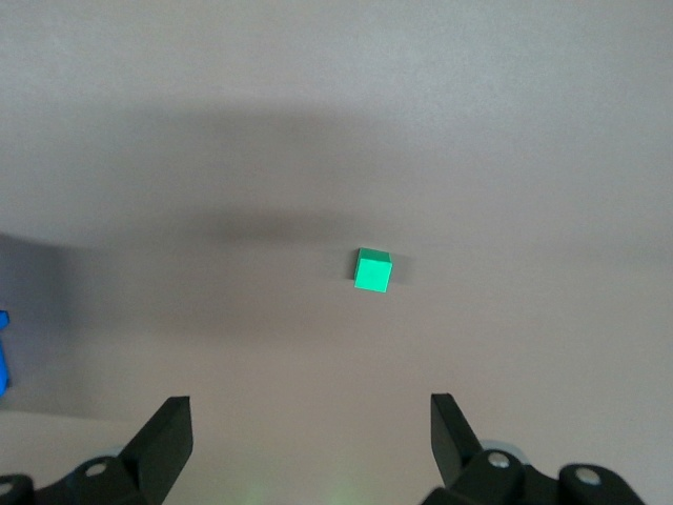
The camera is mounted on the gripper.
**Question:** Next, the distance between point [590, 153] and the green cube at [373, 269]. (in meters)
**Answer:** It's about 0.258 meters.

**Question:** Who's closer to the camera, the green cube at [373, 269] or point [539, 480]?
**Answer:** It's point [539, 480].

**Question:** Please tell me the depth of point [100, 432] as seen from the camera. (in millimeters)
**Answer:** About 597 millimeters from the camera.

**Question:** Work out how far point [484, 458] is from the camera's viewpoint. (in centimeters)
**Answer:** Its depth is about 10.6 centimeters.

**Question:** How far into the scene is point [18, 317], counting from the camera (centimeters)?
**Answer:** 52.9 centimeters, roughly.

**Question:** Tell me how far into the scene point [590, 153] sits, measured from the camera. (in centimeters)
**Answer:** Roughly 42.3 centimeters from the viewpoint.

